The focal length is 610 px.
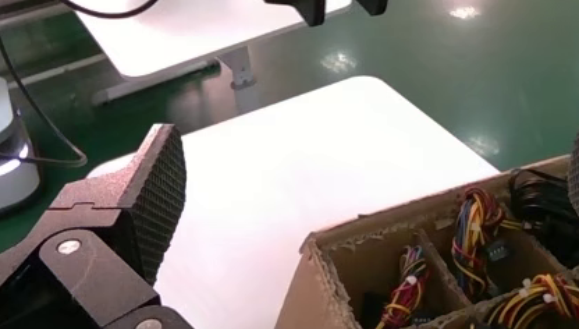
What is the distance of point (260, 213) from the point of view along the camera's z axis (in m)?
0.90

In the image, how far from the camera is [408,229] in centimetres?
50.7

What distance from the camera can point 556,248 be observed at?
1.560 feet

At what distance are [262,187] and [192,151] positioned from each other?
16.8cm

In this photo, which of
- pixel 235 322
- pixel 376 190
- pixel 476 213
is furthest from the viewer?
pixel 376 190

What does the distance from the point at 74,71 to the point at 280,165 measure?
1.81 m

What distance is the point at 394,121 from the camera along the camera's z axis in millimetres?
1053

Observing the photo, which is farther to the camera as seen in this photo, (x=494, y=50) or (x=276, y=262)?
(x=494, y=50)

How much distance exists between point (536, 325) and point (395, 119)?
25.28 inches

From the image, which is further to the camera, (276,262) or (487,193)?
(276,262)

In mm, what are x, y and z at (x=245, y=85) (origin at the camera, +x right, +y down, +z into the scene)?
(-108, -200, 1527)

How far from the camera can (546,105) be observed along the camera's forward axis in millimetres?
2088

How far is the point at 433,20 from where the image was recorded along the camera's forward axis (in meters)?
2.65

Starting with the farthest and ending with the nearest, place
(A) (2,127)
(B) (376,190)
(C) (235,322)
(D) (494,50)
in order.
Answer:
(D) (494,50) → (A) (2,127) → (B) (376,190) → (C) (235,322)

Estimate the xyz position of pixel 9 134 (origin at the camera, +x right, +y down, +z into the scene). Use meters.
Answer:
(-0.822, -0.093, 1.848)

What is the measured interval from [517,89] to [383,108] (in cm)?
130.1

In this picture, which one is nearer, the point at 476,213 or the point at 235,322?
the point at 476,213

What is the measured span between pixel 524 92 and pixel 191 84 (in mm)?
1273

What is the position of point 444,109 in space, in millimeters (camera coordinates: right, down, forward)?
(556, -198, 2127)

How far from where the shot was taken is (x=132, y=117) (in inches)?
88.55

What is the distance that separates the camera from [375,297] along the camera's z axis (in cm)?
52.4

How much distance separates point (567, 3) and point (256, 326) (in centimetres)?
250.2

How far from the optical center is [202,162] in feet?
3.35
